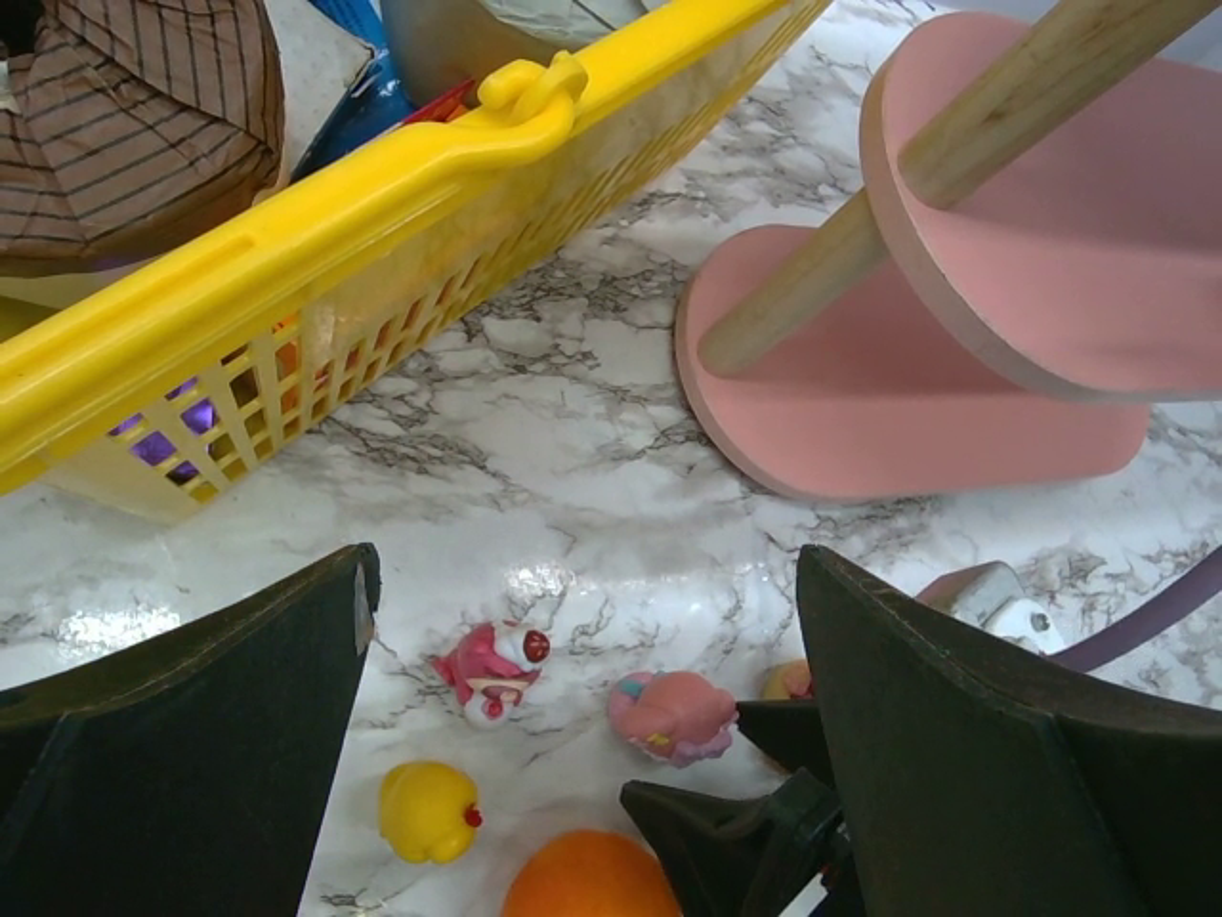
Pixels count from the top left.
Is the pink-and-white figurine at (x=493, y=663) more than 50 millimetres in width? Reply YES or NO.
NO
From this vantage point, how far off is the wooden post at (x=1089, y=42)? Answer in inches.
Roughly 8.3 inches
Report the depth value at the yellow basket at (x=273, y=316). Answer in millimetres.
Roughly 147 millimetres
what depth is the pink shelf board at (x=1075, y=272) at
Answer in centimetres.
Roughly 29.8 centimetres
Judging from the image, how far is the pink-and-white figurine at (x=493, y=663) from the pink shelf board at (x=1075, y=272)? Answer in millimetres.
Roughly 287 millimetres
